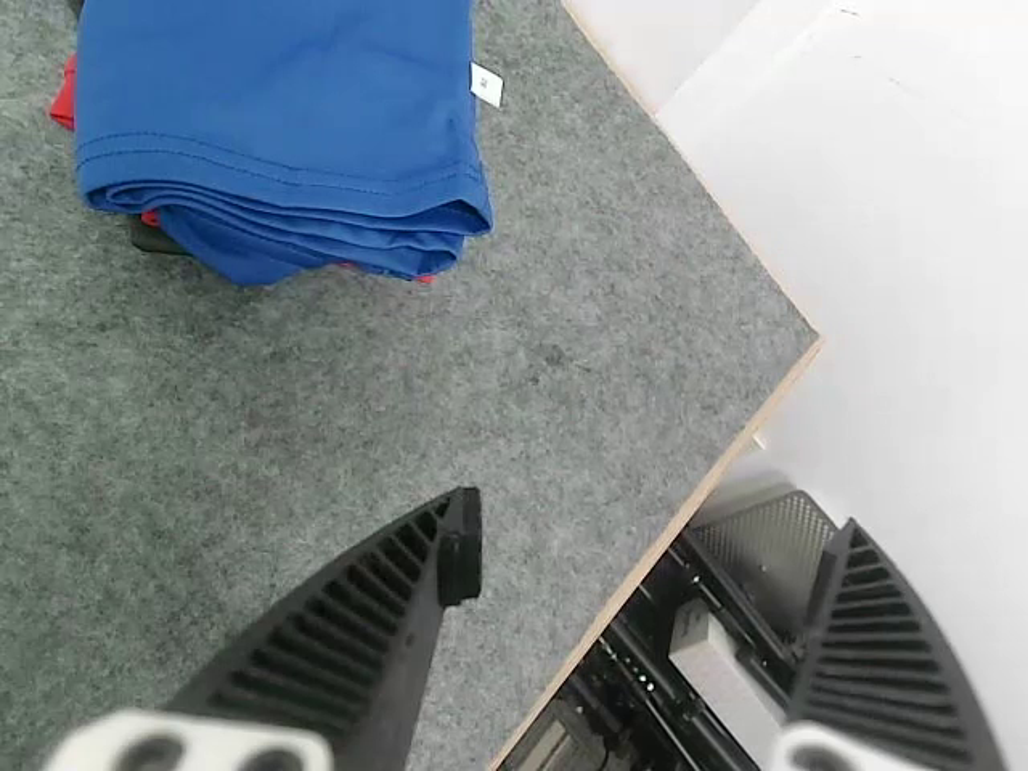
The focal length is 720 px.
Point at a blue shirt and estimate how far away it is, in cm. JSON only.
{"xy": [275, 113], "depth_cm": 26.9}
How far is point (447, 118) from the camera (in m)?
0.291
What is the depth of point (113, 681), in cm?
22.7
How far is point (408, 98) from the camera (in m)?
0.291
